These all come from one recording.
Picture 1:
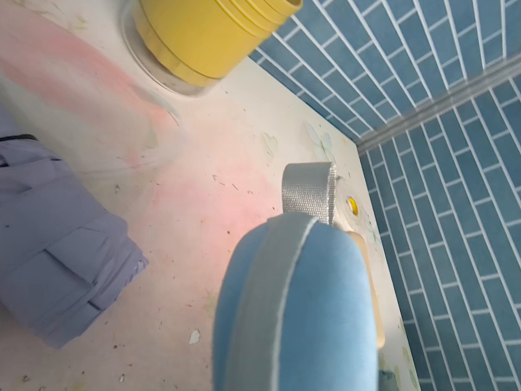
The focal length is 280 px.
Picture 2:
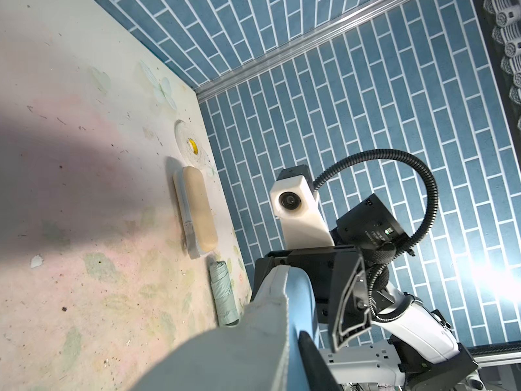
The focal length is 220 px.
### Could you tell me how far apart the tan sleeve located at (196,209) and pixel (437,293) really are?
753 millimeters

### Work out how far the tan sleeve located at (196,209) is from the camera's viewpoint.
444 millimeters

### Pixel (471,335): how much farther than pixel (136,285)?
333 millimeters

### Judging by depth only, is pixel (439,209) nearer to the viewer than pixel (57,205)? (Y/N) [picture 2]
N

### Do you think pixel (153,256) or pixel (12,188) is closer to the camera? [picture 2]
pixel (12,188)

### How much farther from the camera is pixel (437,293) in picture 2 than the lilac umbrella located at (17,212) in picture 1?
484 millimeters

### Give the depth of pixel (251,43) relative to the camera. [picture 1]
283 millimeters

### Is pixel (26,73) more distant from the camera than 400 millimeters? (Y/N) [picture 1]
N

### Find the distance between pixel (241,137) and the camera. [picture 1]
394 millimeters

